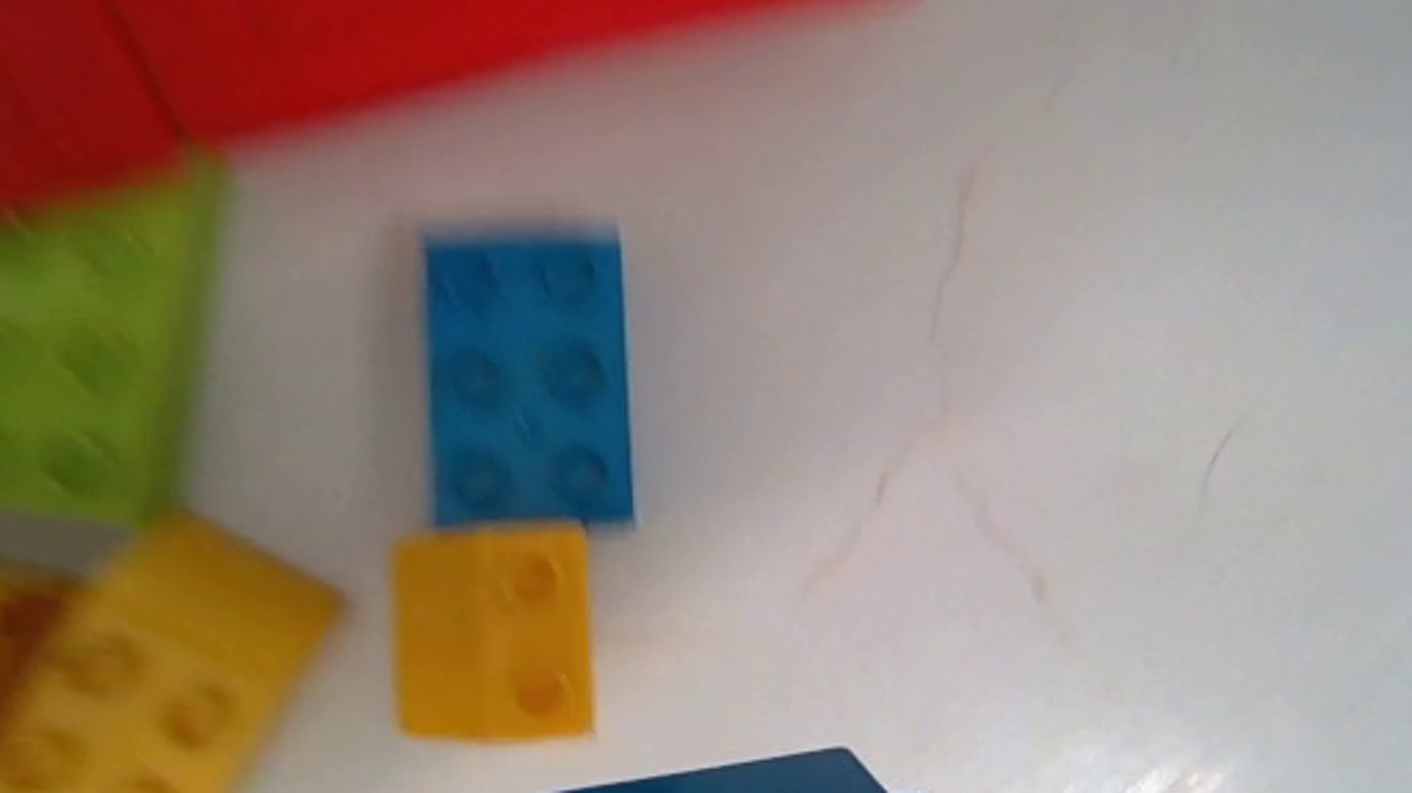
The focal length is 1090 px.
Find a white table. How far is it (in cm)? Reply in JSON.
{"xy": [1275, 388], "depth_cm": 21.0}
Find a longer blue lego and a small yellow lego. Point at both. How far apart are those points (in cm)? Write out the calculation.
Longer blue lego: at (529, 374), depth ≈ 17.3 cm
Small yellow lego: at (495, 631), depth ≈ 16.1 cm
Difference across the image ≈ 3.9 cm
Depth difference = 17.3 - 16.1 = 1.2 cm
Straight-line distance = √(difference across the image² + depth difference²) = √(3.9² + 1.2²) = 4.1 cm
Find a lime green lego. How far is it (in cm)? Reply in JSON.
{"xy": [73, 346], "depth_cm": 16.5}
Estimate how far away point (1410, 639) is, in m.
0.209
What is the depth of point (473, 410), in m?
0.170
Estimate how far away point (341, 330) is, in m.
0.189
